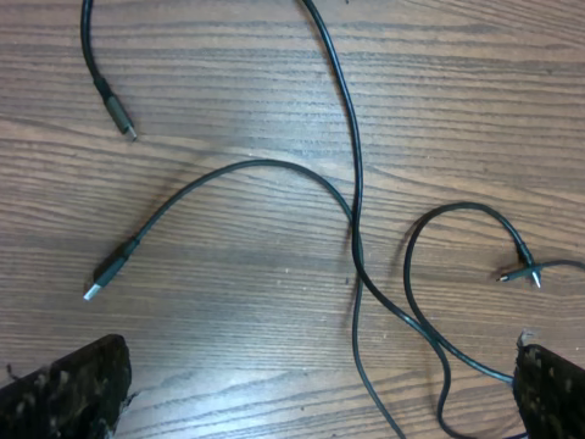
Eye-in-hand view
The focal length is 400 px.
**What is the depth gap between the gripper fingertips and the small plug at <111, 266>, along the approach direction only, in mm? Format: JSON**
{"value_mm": 145}

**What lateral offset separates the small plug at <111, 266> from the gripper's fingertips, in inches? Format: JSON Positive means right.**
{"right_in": -5.5}

